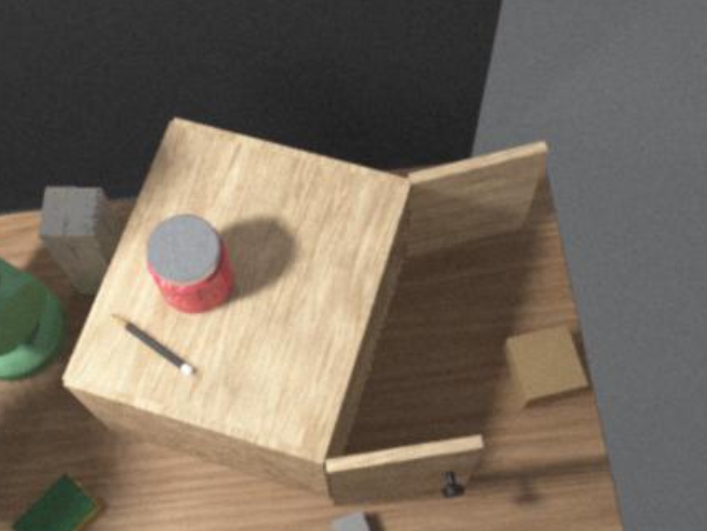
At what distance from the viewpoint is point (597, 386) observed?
2046mm

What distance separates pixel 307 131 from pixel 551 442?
3.020 ft

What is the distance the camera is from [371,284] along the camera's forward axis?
1186 mm

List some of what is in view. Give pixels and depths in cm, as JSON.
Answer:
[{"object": "pencil", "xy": [155, 345], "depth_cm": 115.2}, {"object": "jar", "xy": [190, 264], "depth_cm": 109.1}, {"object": "box", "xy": [544, 366], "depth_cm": 133.6}, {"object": "sponge", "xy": [55, 516], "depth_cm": 129.1}]

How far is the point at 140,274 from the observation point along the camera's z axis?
119.4 centimetres

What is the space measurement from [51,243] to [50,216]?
3.4 centimetres

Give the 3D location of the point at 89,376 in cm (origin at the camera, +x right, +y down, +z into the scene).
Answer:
(-29.6, 12.5, 114.9)

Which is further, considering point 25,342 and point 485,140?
point 485,140

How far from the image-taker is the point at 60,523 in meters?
1.288

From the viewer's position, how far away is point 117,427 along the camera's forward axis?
1319 mm

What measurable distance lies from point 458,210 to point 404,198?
141 mm

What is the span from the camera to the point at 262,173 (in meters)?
1.241

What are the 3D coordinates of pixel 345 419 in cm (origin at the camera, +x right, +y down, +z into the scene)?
(-1.1, 20.3, 135.5)

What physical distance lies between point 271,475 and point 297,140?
0.936 m

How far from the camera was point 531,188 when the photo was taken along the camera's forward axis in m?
1.342

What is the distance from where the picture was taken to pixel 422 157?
7.244 feet

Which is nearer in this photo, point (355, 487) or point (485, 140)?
point (355, 487)
